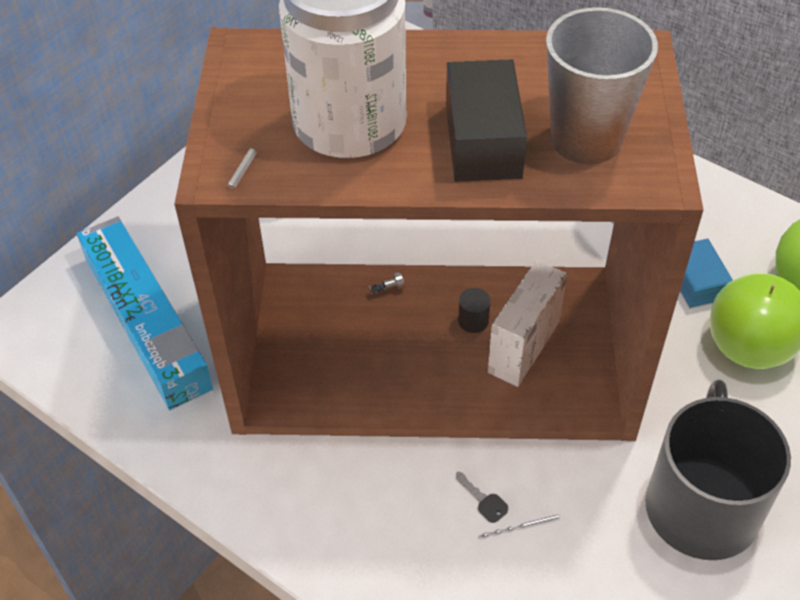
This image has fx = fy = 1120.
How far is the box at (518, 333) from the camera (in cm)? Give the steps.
Physical span ≈ 10.3 cm
Endpoints: (493, 374), (559, 270)
Span in the image = sqrt((559 - 493)^2 + (374 - 270)^2) = 123 px
Depth = focal length * physical span / span in the image = 1120 * 10.3 / 123 = 93.8 cm
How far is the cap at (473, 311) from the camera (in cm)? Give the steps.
Physical span ≈ 3.8 cm
Endpoints: (472, 332), (475, 288)
Span in the image = sqrt((475 - 472)^2 + (332 - 288)^2) = 44 px
Depth = focal length * physical span / span in the image = 1120 * 3.8 / 44 = 96.7 cm
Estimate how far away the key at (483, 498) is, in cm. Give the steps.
Physical span ≈ 5.2 cm
Endpoints: (457, 472), (502, 517)
Span in the image = sqrt((502 - 457)^2 + (517 - 472)^2) = 64 px
Depth = focal length * physical span / span in the image = 1120 * 5.2 / 64 = 91.0 cm
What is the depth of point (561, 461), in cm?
92.0
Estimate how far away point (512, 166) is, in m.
0.718
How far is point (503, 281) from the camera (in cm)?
102.2
